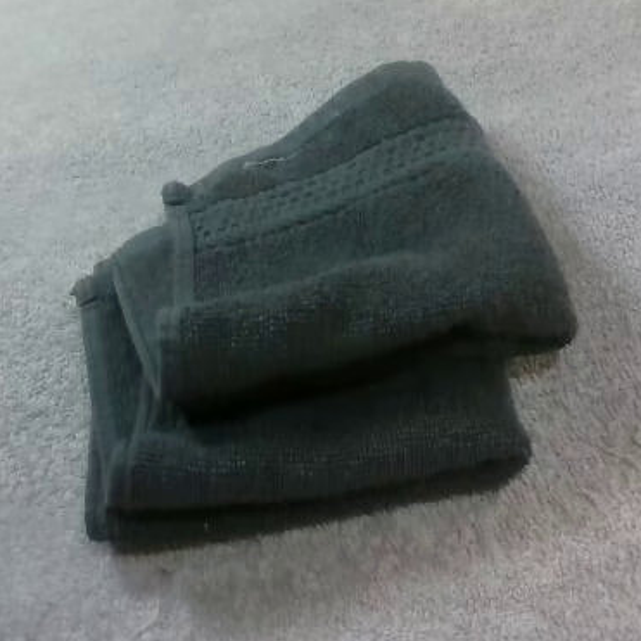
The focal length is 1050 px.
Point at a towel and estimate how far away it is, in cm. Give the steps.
Location: (299, 342)
Edge pixels: (86, 346), (551, 251)
Span in pixels = sqrt((551 - 86)^2 + (346 - 251)^2) = 475 px
Actual span: about 16.8 cm
Distance = focal length * actual span / span in pixels = 1050 * 16.8 / 475 = 37.1 cm
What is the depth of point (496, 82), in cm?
46.2
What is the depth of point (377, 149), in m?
0.404
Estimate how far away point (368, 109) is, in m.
0.420
